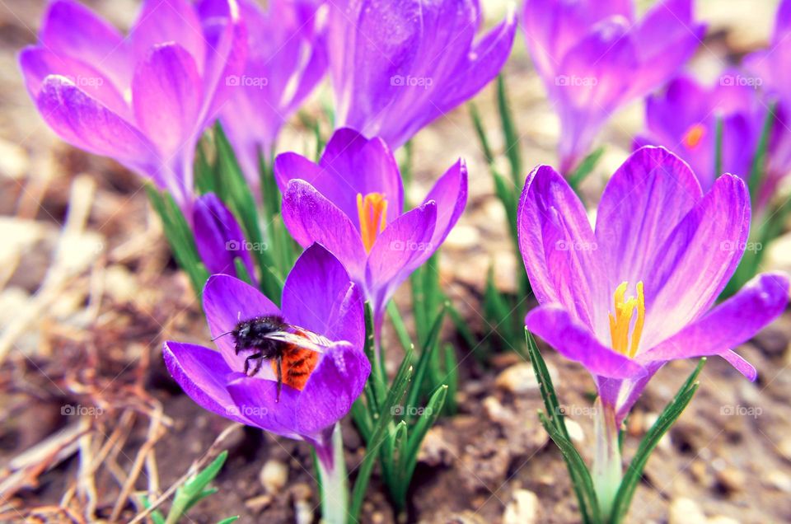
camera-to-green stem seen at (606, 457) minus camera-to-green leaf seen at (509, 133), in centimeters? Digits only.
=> -5.1
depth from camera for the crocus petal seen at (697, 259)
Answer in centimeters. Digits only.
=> 15.5
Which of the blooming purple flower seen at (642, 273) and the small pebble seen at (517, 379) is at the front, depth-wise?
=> blooming purple flower
